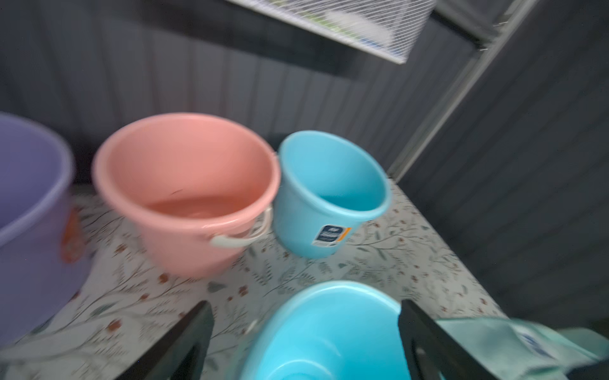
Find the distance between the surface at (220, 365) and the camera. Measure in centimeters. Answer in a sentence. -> The image puts the surface at (220, 365) at a depth of 29.5 cm.
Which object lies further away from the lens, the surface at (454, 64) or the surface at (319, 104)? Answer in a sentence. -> In this photo, of the surface at (454, 64) and the surface at (319, 104), the more distant one is the surface at (454, 64).
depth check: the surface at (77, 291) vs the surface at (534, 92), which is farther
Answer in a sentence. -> For the surface at (77, 291) versus the surface at (534, 92), the deeper object is the surface at (534, 92).
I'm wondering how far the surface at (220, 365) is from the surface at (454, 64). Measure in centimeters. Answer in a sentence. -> Measured point to point, the surface at (454, 64) and the surface at (220, 365) are 80.8 cm apart.
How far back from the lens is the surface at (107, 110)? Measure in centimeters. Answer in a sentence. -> The surface at (107, 110) lies at roughly 34.9 cm from the camera.
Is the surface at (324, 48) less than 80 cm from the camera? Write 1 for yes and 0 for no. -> 1
